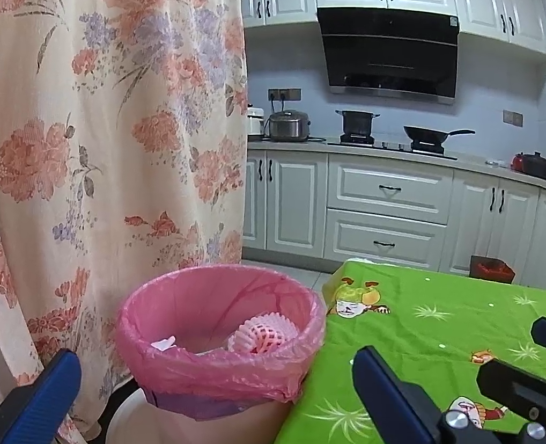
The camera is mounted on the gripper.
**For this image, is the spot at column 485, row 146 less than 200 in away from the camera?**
yep

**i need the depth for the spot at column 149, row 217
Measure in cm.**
51.9 cm

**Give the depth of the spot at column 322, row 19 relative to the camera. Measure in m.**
1.857 m

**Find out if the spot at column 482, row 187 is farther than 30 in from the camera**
yep

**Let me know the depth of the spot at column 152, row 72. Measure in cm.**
46.2 cm

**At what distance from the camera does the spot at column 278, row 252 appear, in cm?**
216.7 cm

